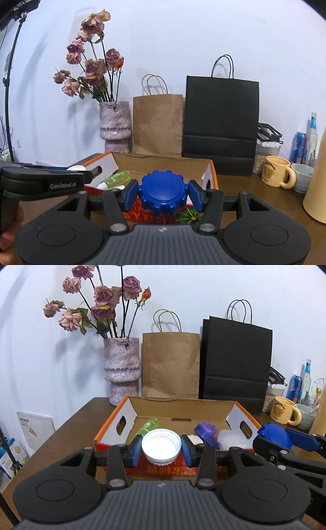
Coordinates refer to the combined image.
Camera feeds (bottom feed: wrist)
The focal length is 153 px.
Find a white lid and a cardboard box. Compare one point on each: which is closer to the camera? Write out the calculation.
White lid: pixel (162, 446), depth ≈ 13.3 cm
Cardboard box: pixel (181, 411), depth ≈ 44.5 cm
Compare the depths: 13.3 < 44.5
Answer: white lid
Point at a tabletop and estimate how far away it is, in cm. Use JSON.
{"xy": [67, 438], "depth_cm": 33.2}
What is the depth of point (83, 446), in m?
0.314
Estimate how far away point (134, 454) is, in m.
0.107
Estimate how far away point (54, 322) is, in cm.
52.0
